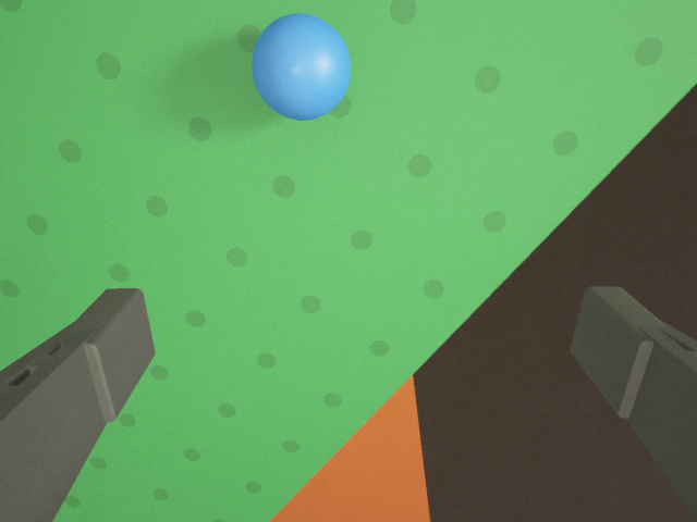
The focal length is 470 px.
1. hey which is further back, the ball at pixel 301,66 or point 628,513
point 628,513
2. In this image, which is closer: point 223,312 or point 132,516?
point 223,312
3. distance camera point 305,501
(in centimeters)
142.9 cm
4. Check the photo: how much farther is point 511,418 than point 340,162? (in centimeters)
47.9 cm
